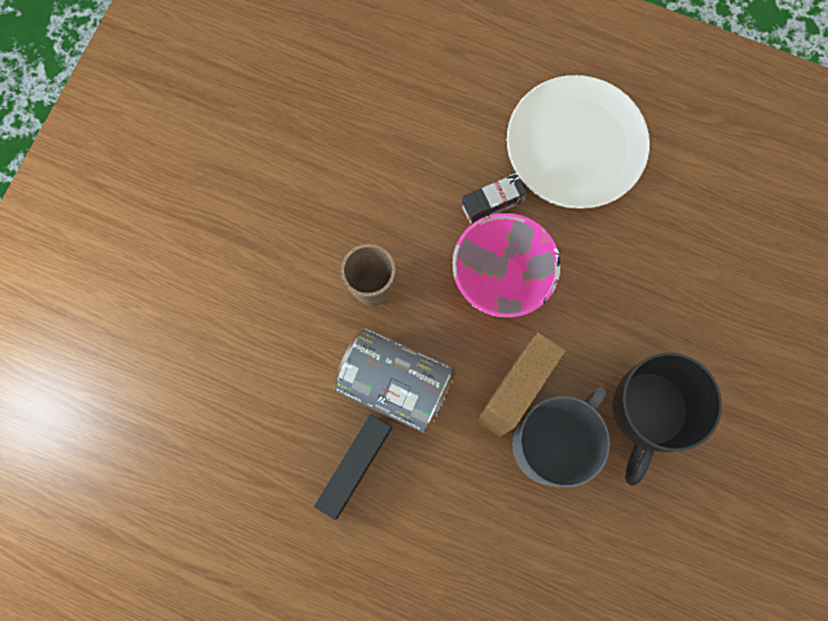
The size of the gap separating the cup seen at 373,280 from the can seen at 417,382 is 1.1in.
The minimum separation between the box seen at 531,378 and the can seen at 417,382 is 1.6in.
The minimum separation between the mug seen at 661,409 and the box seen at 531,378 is 2.9in.
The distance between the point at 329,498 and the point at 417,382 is 5.9in.
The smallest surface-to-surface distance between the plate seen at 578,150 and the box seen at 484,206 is 0.2in.
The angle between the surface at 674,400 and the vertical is 89°.
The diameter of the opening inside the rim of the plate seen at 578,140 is 6.3in.
